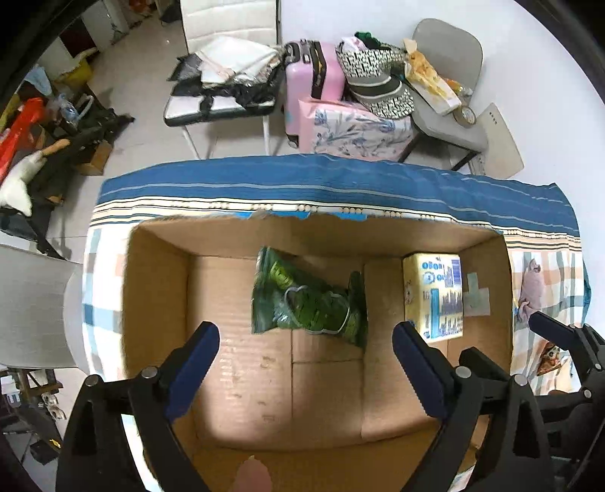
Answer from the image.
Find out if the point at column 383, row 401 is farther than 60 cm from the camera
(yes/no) no
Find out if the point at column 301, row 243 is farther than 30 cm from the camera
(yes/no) no
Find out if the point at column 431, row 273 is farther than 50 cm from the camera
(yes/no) no
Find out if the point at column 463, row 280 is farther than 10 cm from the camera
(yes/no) yes
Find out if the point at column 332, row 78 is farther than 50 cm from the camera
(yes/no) yes
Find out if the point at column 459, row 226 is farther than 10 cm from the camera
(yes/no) yes
